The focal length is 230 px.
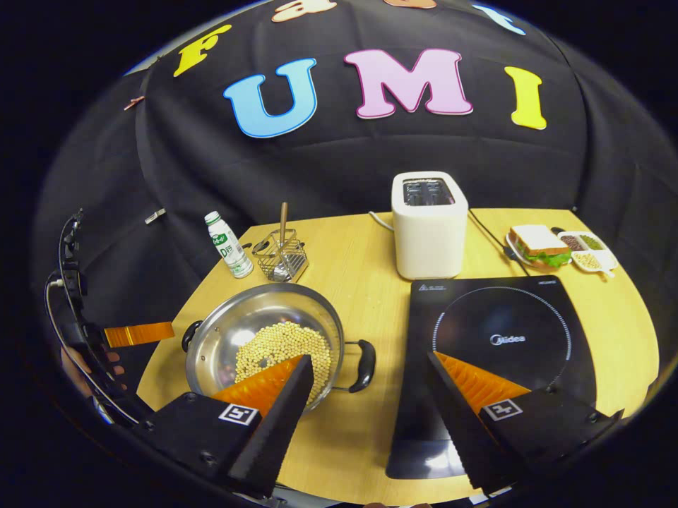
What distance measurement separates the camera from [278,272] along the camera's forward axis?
516 millimetres

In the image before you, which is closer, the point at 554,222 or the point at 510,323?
the point at 510,323

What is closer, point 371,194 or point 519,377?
point 519,377

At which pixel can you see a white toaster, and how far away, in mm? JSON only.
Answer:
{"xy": [429, 224], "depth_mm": 337}

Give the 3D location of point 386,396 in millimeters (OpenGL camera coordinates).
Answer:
(61, -229, -260)

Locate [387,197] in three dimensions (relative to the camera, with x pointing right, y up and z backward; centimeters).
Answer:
(16.1, 21.8, -74.5)

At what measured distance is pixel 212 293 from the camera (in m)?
0.565

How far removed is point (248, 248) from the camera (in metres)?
0.726

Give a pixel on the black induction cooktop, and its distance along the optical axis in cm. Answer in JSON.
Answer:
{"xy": [499, 346], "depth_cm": 21.7}

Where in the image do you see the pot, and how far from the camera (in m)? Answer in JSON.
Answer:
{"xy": [245, 311], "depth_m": 0.403}

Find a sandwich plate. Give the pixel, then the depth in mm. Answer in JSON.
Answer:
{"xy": [538, 245], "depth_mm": 338}

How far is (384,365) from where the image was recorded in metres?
0.305

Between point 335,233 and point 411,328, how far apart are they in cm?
44.2

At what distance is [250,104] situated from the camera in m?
0.548

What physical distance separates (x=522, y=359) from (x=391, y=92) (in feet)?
2.515

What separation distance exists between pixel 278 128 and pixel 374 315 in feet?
2.224

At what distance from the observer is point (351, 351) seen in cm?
33.8

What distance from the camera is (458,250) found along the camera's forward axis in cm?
36.3

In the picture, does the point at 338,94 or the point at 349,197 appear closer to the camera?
the point at 338,94

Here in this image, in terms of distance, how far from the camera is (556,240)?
326 millimetres

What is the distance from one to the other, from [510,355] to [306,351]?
0.307 metres

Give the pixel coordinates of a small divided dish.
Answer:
(587, 250)
